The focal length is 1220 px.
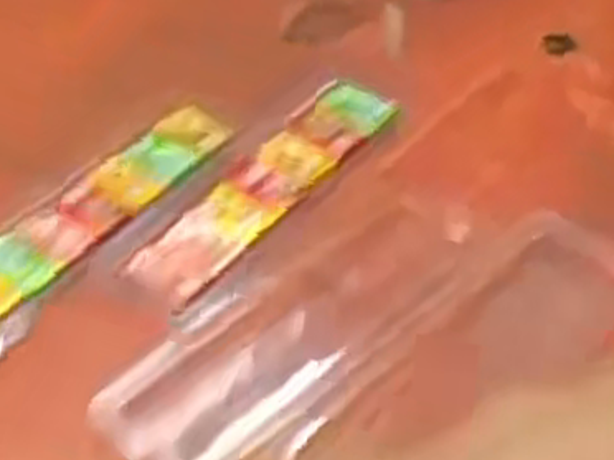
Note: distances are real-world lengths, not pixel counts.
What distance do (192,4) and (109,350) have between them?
0.19m

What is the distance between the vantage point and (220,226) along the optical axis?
15.86 inches

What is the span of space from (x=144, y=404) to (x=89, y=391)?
0.70 inches

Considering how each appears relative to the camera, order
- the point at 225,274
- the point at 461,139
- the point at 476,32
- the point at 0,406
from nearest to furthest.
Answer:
the point at 0,406 → the point at 225,274 → the point at 461,139 → the point at 476,32

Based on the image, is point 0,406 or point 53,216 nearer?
point 0,406

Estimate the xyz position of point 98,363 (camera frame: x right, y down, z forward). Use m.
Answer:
(-0.063, 0.040, 0.364)

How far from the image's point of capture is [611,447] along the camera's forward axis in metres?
0.26

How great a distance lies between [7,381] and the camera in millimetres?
358

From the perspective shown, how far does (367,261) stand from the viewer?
39.5cm

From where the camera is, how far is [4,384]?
0.36 meters

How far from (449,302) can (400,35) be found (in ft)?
0.48

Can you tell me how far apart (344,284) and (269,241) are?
3.0 centimetres

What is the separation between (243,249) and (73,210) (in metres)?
0.06

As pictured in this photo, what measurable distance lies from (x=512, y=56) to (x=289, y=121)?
0.327 feet

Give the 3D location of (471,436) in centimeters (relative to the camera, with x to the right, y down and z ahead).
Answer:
(3.5, 4.4, 26.3)

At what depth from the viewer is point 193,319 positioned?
377 mm

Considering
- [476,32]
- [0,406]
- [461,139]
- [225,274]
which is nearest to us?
[0,406]

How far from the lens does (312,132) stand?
1.422 feet

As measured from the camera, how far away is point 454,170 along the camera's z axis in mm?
429

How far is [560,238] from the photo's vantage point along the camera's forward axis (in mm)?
408

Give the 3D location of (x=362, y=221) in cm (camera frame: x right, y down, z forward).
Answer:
(1.8, -0.3, 40.6)

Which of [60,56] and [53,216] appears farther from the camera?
[60,56]

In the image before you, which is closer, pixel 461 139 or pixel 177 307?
pixel 177 307
